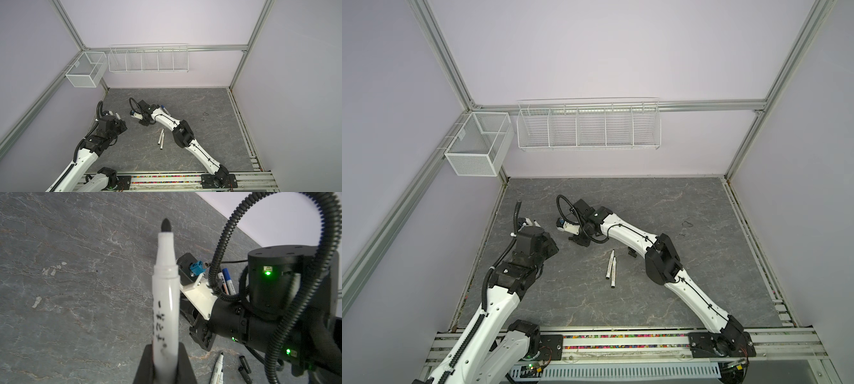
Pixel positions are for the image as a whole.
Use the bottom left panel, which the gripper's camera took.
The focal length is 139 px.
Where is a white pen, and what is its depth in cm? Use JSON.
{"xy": [165, 302], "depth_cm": 6.4}
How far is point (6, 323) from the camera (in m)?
0.194
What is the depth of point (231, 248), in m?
0.467
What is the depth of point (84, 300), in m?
0.242
